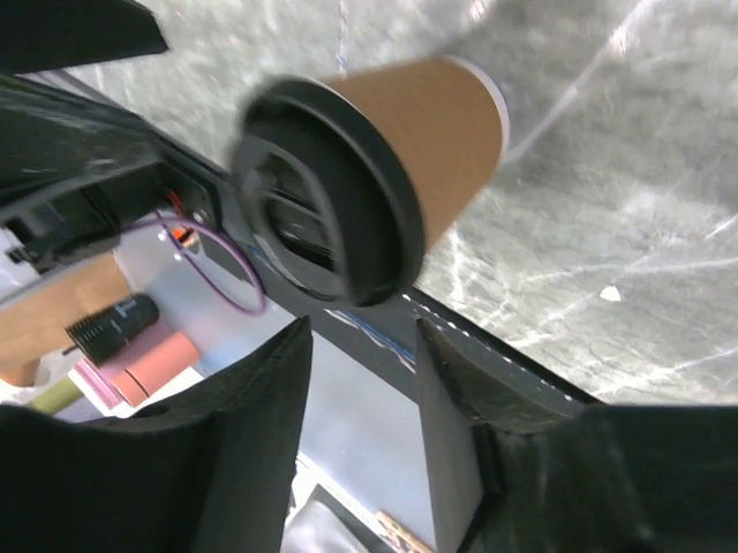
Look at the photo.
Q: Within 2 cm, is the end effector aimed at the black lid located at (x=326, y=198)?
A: No
